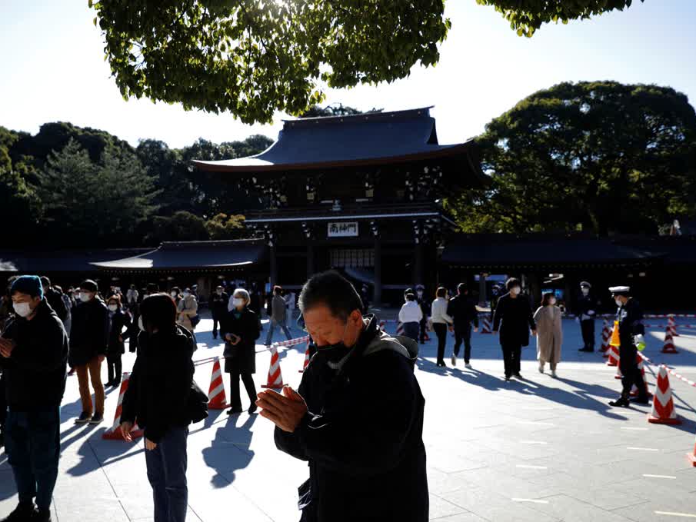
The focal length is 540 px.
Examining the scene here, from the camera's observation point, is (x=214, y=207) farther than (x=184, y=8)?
Yes

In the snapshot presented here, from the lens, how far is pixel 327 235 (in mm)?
27080

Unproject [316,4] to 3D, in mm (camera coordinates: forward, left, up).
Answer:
(6225, 364, 2954)

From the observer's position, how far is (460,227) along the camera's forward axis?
117 feet

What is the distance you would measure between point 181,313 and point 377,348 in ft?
31.6

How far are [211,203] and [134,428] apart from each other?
4633cm

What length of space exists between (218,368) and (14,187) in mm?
35066

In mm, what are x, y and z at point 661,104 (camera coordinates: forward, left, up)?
(26758, -15306, 7637)

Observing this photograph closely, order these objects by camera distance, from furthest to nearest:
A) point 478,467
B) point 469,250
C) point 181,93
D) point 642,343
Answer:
point 469,250, point 642,343, point 181,93, point 478,467

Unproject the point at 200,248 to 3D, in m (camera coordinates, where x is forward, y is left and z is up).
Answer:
(31.52, 8.64, 0.72)

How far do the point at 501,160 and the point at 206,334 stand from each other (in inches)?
763

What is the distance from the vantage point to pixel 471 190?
31702mm

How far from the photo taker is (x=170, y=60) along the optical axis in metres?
5.74

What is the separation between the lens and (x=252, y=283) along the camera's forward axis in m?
29.7

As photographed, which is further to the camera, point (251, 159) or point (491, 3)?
point (251, 159)

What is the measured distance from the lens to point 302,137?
31.1 m

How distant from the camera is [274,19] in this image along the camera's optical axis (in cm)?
617

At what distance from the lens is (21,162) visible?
41.3m

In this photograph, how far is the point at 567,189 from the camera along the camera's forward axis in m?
29.8

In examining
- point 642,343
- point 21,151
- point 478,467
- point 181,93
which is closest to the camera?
point 478,467

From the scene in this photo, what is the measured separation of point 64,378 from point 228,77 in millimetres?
3939

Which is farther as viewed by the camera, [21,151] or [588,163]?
[21,151]

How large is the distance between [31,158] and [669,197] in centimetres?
4530
